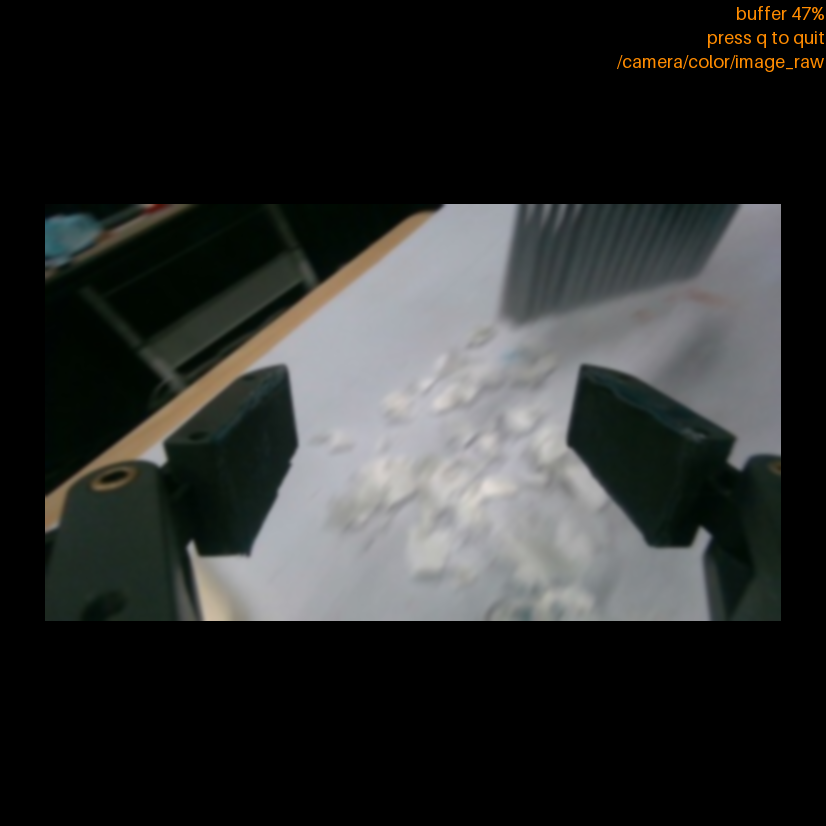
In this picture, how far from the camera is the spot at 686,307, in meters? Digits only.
0.287

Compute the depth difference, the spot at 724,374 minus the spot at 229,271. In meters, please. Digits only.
-1.336

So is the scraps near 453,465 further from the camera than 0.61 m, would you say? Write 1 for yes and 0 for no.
0

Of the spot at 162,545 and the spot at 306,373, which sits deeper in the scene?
spot at 306,373

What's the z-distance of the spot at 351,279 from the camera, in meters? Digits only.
0.546

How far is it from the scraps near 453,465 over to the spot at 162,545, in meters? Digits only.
0.203

